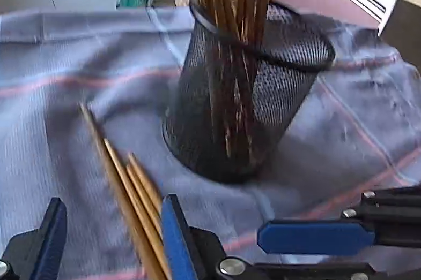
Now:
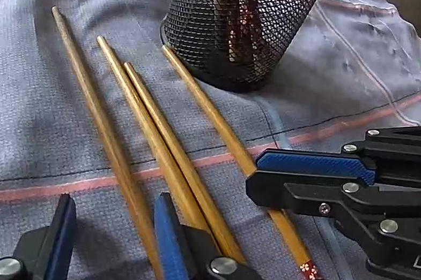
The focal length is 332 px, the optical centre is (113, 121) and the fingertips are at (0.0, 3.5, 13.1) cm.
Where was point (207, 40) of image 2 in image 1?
[205, 139]
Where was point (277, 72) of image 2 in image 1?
[273, 156]
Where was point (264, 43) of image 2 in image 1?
[258, 136]
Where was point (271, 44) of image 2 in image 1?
[265, 135]
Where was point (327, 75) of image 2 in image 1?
[325, 150]
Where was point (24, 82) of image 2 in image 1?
[39, 188]
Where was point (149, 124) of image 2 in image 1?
[151, 225]
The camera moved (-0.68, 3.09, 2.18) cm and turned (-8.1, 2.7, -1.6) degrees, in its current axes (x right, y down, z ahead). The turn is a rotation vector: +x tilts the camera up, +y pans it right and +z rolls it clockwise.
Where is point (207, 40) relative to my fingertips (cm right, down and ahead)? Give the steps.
Same point in image 1: (205, 139)
Lens distortion: too large to triangulate
Depth by eye ≈ 17.1 cm
Right of the camera ≈ 5.1 cm
Down from the camera ≈ -4.4 cm
From the fingertips = (right, down, depth) − fingertips = (5.1, -4.4, 17.1) − (0.0, 3.5, 13.1) = (5.1, -7.9, 4.0) cm
Would closing now pinch that exact spot? no
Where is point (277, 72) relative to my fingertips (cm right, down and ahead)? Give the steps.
Same point in image 1: (273, 156)
Lens distortion: too large to triangulate
Depth by eye ≈ 20.6 cm
Right of the camera ≈ 11.2 cm
Down from the camera ≈ -3.4 cm
From the fingertips = (right, down, depth) − fingertips = (11.2, -3.4, 20.6) − (0.0, 3.5, 13.1) = (11.2, -6.9, 7.5) cm
Would closing now pinch that exact spot? no
